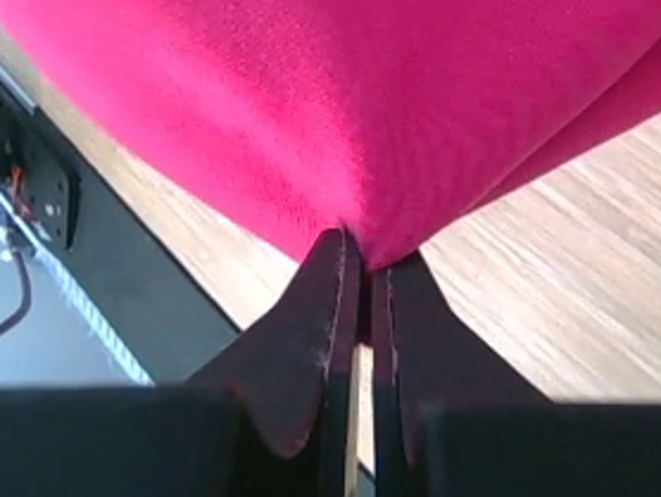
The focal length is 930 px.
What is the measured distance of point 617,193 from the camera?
30.4 cm

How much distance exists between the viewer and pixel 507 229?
348 millimetres

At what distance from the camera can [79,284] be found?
27.02 inches

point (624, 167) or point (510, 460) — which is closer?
point (510, 460)

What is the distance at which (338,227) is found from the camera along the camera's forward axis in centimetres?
14.0

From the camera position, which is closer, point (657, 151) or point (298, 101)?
point (298, 101)

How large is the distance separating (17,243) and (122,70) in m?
0.600

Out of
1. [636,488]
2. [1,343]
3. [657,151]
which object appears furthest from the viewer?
[1,343]

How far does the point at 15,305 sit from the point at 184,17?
2.298 feet

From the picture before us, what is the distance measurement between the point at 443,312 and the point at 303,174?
49mm

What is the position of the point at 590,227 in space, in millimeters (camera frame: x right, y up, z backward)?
(89, 8, -317)

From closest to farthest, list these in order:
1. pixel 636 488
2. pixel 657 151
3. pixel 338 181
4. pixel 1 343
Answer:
1. pixel 636 488
2. pixel 338 181
3. pixel 657 151
4. pixel 1 343

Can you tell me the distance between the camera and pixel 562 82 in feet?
0.499

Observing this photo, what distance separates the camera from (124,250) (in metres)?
0.610

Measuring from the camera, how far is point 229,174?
0.163 m

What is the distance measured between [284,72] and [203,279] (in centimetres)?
40.5

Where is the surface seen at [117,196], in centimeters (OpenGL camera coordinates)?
(-13.5, 3.4, -60.0)

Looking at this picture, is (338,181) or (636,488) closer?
(636,488)

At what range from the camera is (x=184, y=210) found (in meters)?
0.540

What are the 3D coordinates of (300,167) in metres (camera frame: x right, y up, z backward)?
(-0.005, 0.013, -0.148)

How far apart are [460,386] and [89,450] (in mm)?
53

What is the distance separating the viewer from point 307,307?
0.350ft

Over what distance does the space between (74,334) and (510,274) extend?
1.482 feet
